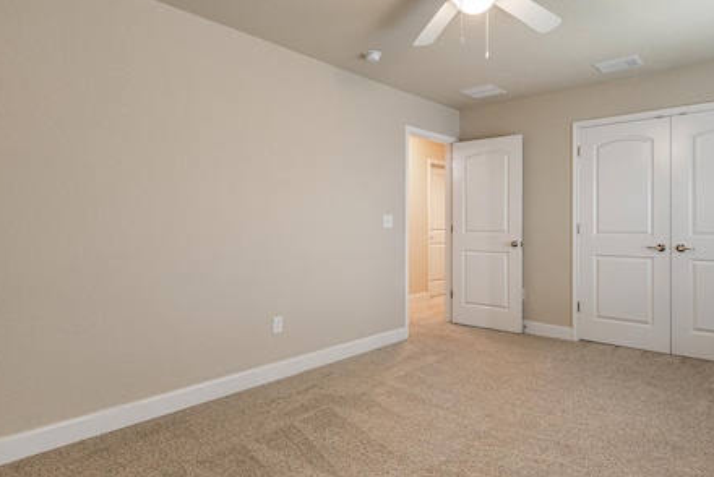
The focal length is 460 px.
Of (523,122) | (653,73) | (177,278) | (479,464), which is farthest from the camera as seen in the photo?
(523,122)

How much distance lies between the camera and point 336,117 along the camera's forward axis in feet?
13.1

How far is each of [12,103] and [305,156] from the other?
1.84 metres

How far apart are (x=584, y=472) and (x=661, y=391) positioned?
1400 millimetres

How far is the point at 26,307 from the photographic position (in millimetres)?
2542

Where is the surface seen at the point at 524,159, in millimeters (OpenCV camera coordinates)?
(1820, -848, 4708)

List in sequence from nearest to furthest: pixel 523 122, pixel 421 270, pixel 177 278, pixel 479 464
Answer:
pixel 479 464 < pixel 177 278 < pixel 523 122 < pixel 421 270

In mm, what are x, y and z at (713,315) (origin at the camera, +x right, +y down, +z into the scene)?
(3031, 655, 3567)

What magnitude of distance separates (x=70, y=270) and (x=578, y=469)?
2813 millimetres

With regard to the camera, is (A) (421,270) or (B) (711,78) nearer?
(B) (711,78)

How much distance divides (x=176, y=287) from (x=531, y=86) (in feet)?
11.7

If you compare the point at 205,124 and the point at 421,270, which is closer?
the point at 205,124

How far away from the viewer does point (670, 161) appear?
12.2 ft

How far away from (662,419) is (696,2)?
253 centimetres

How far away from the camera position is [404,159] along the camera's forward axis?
4624 millimetres

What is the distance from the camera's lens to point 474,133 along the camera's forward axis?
16.9 feet

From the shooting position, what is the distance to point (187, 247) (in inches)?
123

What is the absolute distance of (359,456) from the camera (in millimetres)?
2336

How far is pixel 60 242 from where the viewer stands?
8.64 ft

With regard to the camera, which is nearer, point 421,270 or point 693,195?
point 693,195

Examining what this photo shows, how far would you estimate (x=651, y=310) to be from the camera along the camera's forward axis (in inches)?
154

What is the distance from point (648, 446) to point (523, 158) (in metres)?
3.14

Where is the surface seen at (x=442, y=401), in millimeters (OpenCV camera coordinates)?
(579, 1076, 2995)
